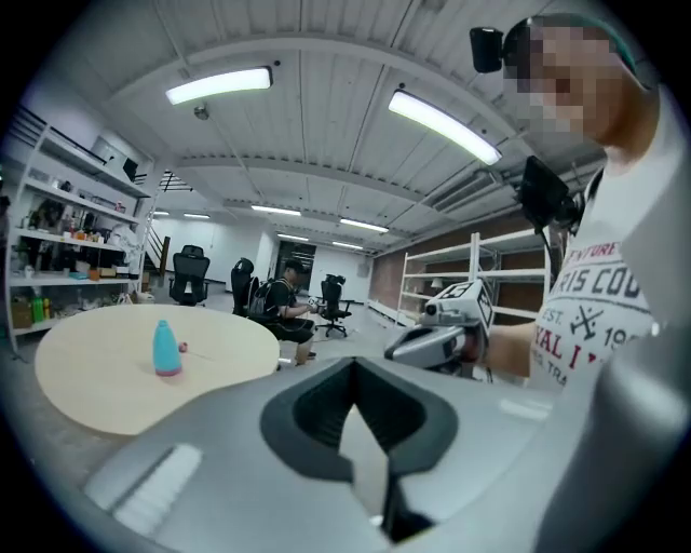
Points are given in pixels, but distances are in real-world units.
1. how far away is pixel column 314, row 189 from pixel column 488, row 179
10.4 feet
2. Is it the case that pixel column 219, row 173 lies farther from the camera than pixel column 461, row 367? (yes/no)
Yes
3. What is the distance between the camera and pixel column 314, row 189?
10.7 feet
4. Please report the distance between the lens and pixel column 488, row 179.
5.4 feet
5. Where along the depth axis is pixel column 324, row 208, counting from the camera?
13.8 feet
6. For pixel column 272, row 156 and pixel column 212, row 196, which is farther from the camera?
Pixel column 212, row 196
7. Between pixel column 219, row 173 and pixel column 212, row 196, how far is it?
4.0 feet
